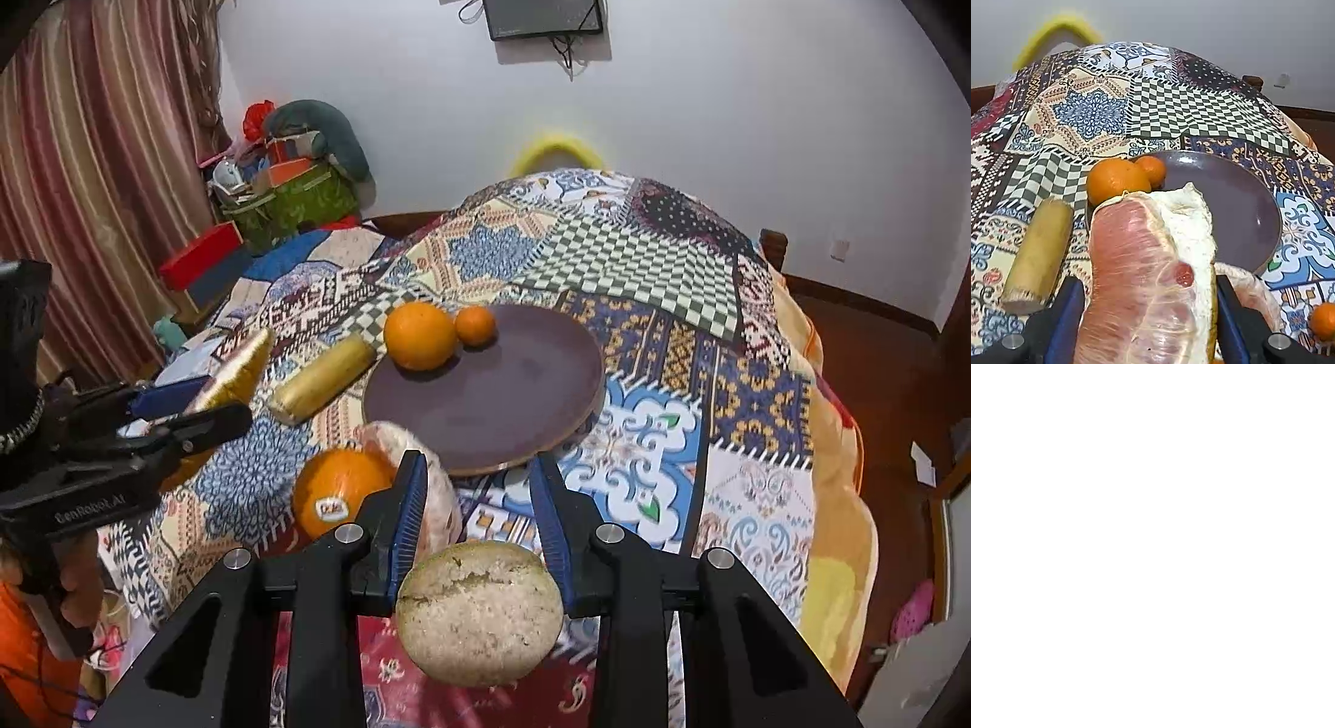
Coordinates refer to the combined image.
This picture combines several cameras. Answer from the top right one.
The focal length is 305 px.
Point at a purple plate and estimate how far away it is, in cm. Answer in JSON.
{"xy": [1241, 209], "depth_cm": 31.3}
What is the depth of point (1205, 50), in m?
1.415
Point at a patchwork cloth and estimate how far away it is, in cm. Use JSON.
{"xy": [1098, 110], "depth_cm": 46.9}
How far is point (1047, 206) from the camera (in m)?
0.262
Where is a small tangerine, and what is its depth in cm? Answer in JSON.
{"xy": [1153, 170], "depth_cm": 31.8}
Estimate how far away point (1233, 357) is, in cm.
8.1
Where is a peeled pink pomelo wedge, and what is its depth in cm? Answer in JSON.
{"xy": [1147, 308], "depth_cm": 9.8}
